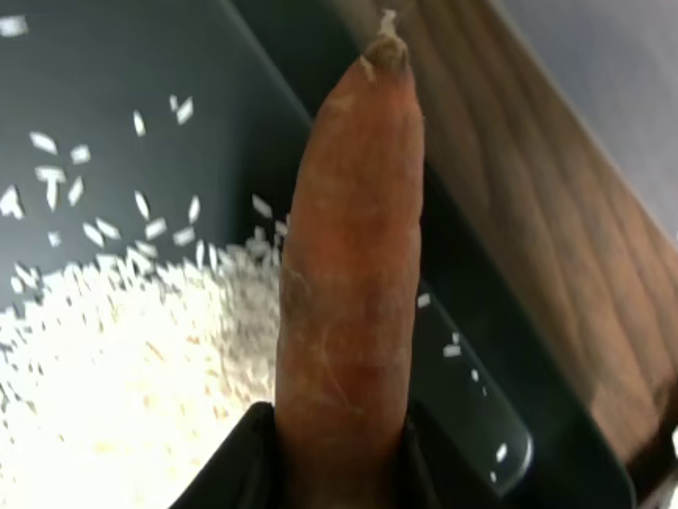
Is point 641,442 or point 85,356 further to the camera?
point 641,442

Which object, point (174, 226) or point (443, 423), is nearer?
point (174, 226)

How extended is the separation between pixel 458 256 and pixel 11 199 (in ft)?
0.411

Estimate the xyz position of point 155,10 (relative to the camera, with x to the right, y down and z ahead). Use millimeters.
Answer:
(-50, -66, 135)

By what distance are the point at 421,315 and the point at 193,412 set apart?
0.268ft

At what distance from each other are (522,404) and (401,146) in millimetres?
147

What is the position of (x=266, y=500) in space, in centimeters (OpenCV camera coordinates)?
(-1.1, 3.6, 7.5)

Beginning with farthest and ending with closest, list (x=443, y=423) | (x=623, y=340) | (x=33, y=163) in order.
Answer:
(x=623, y=340) → (x=443, y=423) → (x=33, y=163)

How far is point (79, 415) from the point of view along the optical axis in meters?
0.149

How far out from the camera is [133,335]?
149 millimetres

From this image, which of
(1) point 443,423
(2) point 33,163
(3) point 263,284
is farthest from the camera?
(1) point 443,423

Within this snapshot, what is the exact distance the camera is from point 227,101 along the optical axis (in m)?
0.145

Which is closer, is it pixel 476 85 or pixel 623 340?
pixel 476 85

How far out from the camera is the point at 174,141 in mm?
143

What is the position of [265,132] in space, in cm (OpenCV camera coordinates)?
(-2.2, -3.6, 15.0)

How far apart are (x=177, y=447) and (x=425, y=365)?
0.087 metres

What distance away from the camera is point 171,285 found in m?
0.150

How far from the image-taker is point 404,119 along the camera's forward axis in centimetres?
7.4

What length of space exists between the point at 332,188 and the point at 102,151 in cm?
9.4

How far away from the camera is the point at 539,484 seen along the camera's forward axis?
200 mm

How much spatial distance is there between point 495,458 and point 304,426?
0.151 metres

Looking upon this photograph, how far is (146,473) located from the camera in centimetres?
15.7

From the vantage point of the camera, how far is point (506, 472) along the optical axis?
0.202 metres
